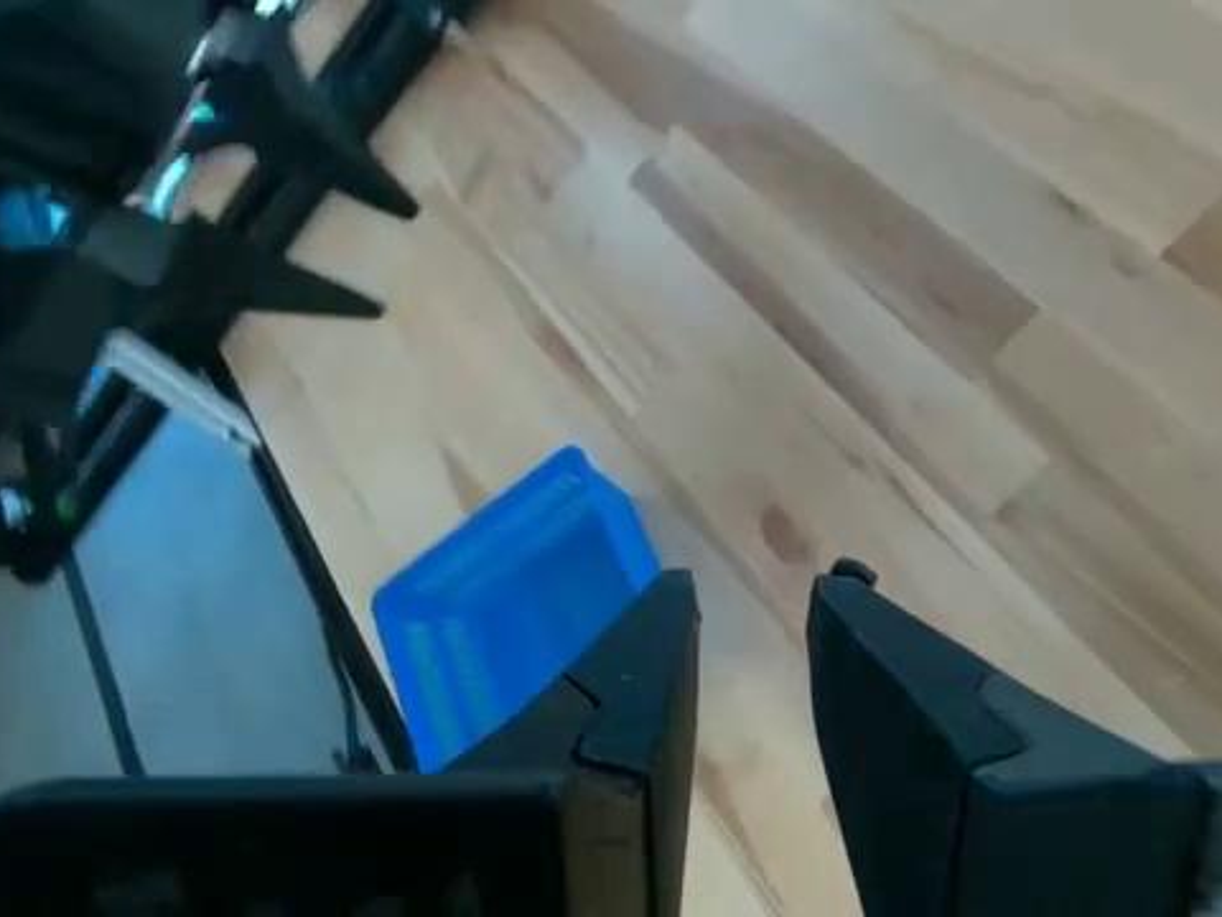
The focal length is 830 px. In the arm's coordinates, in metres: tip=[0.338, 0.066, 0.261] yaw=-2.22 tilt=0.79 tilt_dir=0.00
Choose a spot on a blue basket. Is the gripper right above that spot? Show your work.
Blue basket: at (495, 610)
Going straight down, the gripper lands at: (1052, 645)
Error right in the picture ≈ -0.285 m
Error up in the picture ≈ 0.022 m
Picture right, in the arm's axes = (cos(yaw), sin(yaw)) = (cos(-2.22), sin(-2.22)) = (-0.605, -0.797)
Picture up, in the arm's axes = (-sin(yaw), cos(yaw)) = (0.797, -0.605)
Move = error right × picture right + error up × picture up = -0.285 × (-0.605, -0.797) + 0.022 × (0.797, -0.605) = (0.190, 0.214) m
New position = tip + move = (0.338, 0.066) + (0.190, 0.214) = (0.528, 0.280) m
Distance to move = √(0.190² + 0.214²) = 0.286 m
Lined up (within 0.02 m)? 0.286 ≥ 0.02, so no
